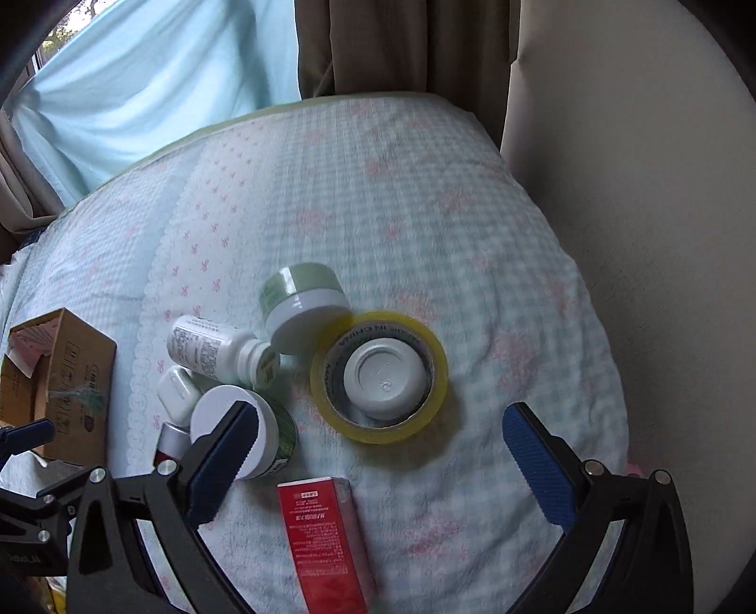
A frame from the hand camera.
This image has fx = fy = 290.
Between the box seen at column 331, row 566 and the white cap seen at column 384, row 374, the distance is 13.8 centimeters.
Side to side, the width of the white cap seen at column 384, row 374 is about 5.4 centimeters.
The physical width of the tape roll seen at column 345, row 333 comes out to 9.6 centimeters.
